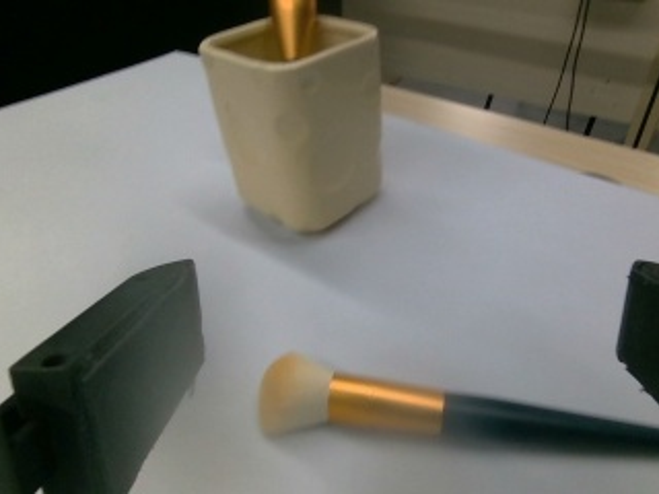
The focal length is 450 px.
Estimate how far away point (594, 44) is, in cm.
121.5
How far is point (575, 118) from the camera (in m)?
1.520
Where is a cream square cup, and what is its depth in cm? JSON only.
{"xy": [295, 108], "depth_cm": 22.6}
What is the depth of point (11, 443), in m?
0.050
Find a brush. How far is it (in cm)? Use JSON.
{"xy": [311, 396], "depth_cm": 17.9}
